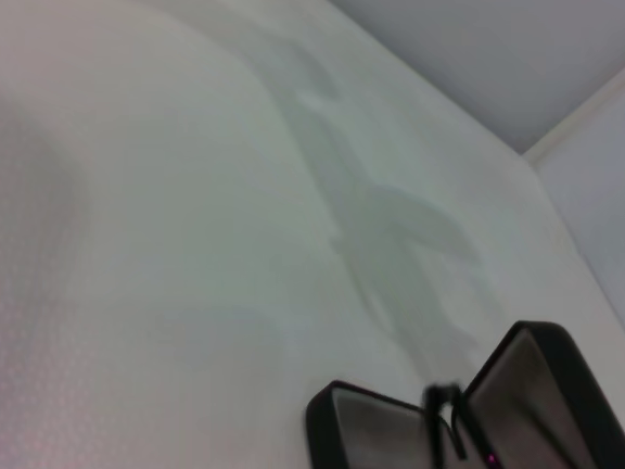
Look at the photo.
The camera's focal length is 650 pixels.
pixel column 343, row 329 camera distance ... 11 inches.
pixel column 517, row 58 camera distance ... 27 inches.
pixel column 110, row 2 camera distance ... 13 inches.
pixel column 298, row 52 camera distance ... 19 inches.
